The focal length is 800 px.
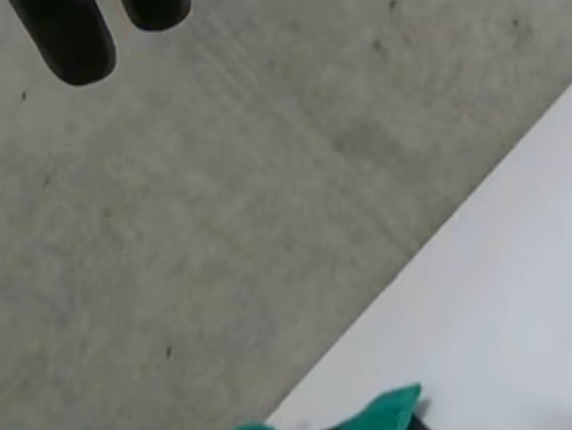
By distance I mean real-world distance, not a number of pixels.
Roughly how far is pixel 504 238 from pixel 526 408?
211 millimetres

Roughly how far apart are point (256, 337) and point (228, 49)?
9.46 inches

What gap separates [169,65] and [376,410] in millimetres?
346

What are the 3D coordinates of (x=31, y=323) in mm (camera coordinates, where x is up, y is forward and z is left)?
(-85, 646, 196)

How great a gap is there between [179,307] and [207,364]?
0.053 m

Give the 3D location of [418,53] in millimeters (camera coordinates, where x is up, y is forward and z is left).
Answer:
(142, 700, -118)

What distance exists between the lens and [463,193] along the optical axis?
71.0 centimetres

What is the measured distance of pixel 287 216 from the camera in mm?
682

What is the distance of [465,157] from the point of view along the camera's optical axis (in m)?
0.711

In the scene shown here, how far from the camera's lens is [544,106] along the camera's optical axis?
72.3cm

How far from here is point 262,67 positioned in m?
0.676

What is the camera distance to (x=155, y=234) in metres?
0.663

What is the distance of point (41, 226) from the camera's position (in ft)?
2.122

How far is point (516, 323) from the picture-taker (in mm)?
440

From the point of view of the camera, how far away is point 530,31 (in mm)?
720

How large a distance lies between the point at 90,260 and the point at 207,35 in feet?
0.670

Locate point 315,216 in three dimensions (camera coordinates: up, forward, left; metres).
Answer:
(-0.001, 0.686, -0.026)

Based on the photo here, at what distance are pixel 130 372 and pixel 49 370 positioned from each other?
0.201 feet
